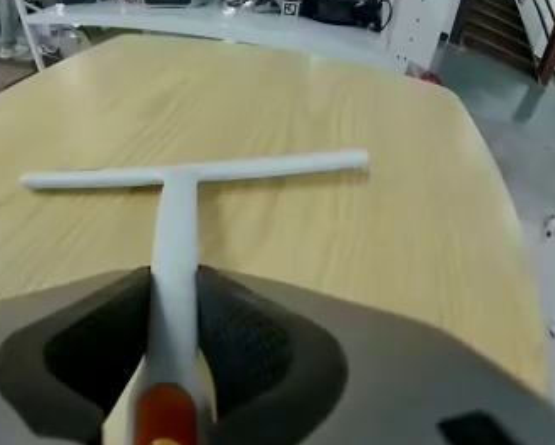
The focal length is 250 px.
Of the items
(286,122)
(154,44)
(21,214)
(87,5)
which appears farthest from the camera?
(87,5)

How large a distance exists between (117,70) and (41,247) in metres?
0.278

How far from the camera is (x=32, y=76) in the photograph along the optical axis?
22.3cm

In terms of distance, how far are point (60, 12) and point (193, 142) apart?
63.40 inches

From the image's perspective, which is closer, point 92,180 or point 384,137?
point 92,180

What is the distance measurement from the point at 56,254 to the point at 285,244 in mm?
134

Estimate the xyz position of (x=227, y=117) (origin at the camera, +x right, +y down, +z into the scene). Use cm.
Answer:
(-4.2, -9.5, 22.2)

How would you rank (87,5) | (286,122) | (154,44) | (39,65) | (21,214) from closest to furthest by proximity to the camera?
(21,214)
(286,122)
(154,44)
(87,5)
(39,65)

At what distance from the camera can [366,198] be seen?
18.8 cm

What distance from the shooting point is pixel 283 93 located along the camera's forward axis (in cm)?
26.3

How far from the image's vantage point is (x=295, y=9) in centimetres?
83.2

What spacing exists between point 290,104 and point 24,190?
0.846ft

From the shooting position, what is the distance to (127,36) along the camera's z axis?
1.144 ft

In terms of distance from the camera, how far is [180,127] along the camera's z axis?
20.2 cm

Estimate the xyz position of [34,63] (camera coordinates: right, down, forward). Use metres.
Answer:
(-2.088, -1.335, 1.263)

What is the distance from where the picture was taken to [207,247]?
5.80 inches

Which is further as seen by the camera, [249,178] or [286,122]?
[286,122]

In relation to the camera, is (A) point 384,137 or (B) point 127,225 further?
(A) point 384,137

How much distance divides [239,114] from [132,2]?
1.355 metres

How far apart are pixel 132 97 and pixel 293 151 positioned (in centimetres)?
18.2

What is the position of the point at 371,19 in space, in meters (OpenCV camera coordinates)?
(0.451, -0.762, 0.878)

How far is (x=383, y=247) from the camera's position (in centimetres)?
16.7

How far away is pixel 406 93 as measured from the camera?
31.2 cm
